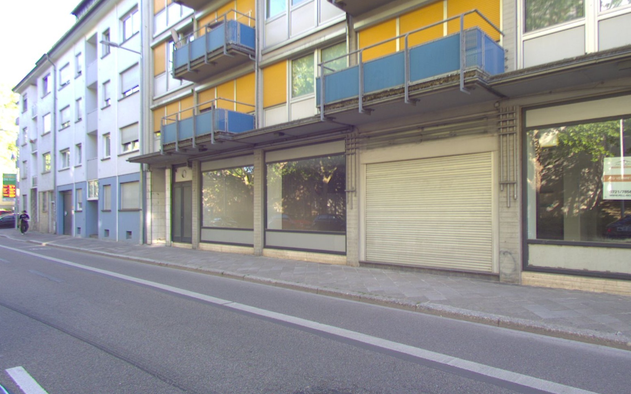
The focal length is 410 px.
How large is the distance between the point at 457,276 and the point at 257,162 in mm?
7428

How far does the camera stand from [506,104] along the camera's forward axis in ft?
25.5

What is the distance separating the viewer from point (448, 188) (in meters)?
8.75

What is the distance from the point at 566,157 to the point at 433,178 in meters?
5.42

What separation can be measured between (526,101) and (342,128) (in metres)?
4.66

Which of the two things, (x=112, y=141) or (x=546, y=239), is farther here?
(x=112, y=141)

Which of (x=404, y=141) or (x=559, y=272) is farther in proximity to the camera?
(x=404, y=141)

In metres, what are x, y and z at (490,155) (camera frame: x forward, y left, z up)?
(8.12, -3.58, 0.84)

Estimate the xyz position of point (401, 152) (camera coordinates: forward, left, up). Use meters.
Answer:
(9.58, -2.06, 1.04)

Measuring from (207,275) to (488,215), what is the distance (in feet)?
23.2

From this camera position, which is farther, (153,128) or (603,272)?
(153,128)

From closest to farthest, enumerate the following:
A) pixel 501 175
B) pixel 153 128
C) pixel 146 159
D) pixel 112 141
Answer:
1. pixel 501 175
2. pixel 146 159
3. pixel 153 128
4. pixel 112 141

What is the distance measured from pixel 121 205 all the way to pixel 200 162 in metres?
8.26

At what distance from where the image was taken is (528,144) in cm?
758

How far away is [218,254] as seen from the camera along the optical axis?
1445cm

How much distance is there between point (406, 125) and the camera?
31.2 feet

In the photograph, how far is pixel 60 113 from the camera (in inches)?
1173

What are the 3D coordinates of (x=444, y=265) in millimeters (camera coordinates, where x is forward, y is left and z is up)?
(8766, -2840, -1459)

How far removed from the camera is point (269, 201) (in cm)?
1338

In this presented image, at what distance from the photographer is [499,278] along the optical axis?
7.84 meters

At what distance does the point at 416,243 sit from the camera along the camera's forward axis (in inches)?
364

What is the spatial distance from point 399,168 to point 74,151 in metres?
24.7

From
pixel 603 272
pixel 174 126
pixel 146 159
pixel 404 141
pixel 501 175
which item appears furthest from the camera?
pixel 146 159
